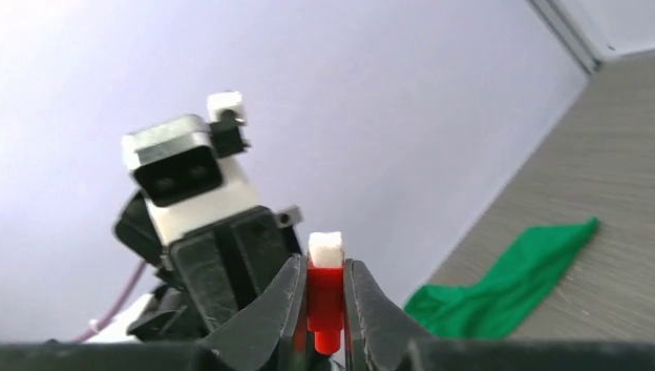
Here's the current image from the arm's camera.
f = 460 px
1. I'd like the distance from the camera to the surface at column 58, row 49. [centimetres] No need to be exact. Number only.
65
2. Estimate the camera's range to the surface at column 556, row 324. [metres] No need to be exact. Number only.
0.50
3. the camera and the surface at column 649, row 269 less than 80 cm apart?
yes
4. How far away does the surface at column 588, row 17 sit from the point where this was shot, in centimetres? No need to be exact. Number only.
77
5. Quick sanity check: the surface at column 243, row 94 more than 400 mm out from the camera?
yes
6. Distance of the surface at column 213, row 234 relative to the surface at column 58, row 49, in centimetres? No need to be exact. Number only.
56
